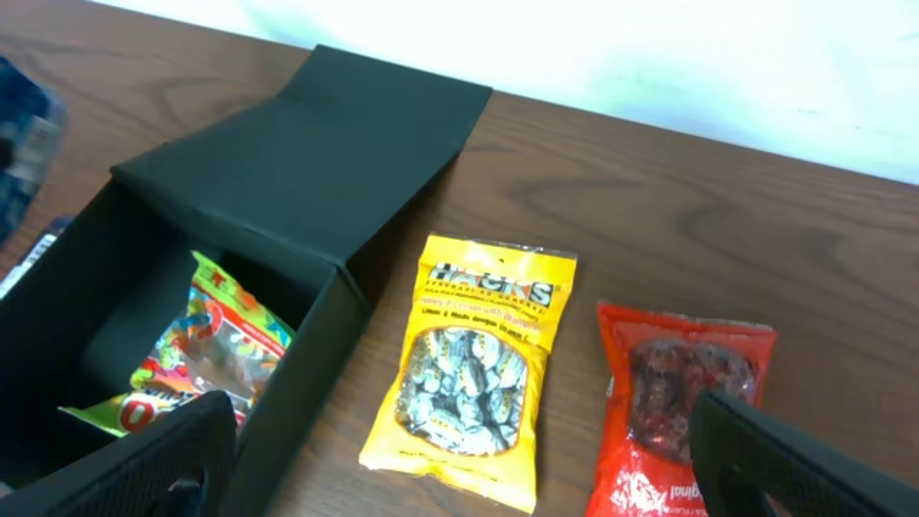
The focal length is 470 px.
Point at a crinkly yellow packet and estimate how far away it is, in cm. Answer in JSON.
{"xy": [454, 425], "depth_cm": 28.9}
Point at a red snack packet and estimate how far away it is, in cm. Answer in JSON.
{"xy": [675, 354], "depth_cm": 28.9}
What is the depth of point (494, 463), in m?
0.280
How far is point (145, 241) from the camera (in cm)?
37.4
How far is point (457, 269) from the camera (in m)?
0.344
